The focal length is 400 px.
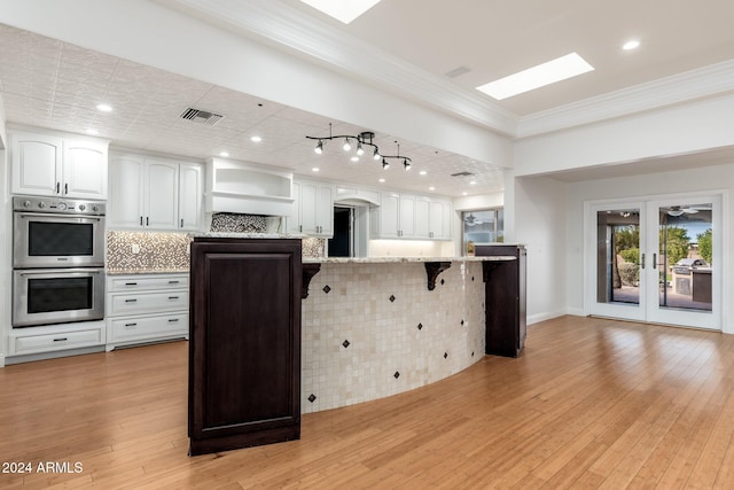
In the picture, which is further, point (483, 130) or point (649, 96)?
point (483, 130)

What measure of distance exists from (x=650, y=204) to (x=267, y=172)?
6527 millimetres

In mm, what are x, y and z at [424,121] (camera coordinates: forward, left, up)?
(4734, -689, 1474)

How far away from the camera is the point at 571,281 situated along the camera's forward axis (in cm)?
779

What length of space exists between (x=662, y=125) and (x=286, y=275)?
4824mm

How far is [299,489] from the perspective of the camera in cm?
203

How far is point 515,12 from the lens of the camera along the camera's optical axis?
3244 millimetres

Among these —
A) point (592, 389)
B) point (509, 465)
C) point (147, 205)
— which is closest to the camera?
point (509, 465)

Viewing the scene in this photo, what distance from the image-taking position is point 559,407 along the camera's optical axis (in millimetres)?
3119

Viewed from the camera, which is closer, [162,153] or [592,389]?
[592,389]

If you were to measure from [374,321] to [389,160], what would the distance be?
306 cm

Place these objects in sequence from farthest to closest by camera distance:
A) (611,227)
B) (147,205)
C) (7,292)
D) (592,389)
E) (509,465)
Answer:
1. (611,227)
2. (147,205)
3. (7,292)
4. (592,389)
5. (509,465)

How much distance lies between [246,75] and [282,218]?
3.38 meters

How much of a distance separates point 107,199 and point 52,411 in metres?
2.70

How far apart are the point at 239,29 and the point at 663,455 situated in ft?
13.6

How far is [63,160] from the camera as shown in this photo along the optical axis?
4.53 metres

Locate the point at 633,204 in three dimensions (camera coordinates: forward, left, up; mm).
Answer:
(7125, -4774, 719)

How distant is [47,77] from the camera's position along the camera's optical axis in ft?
10.0

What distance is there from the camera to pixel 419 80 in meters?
4.35

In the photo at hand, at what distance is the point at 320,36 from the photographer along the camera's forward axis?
3.49 m

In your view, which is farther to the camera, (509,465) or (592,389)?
(592,389)

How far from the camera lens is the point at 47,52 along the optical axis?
2664 mm

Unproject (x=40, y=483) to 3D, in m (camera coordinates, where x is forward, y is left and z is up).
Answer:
(2.09, 1.71, -1.25)
